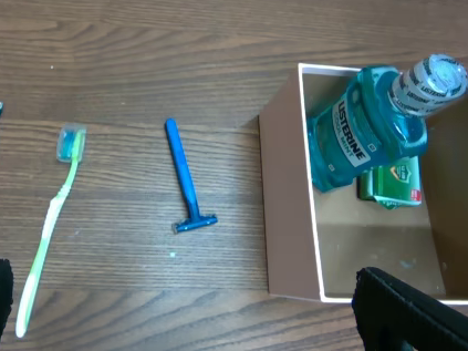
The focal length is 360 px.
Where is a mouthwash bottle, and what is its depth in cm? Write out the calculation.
Position in the image: (368, 131)
Edges: (365, 67), (402, 157)
Apparent size = √((402 − 365)² + (157 − 67)²) = 97 px
Real size ≈ 7.0 cm
Depth = focal length × real size / apparent size = 360 × 7.0 / 97 = 26.0 cm
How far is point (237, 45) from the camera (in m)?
0.418
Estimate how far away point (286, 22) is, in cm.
43.8
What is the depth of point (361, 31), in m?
0.450
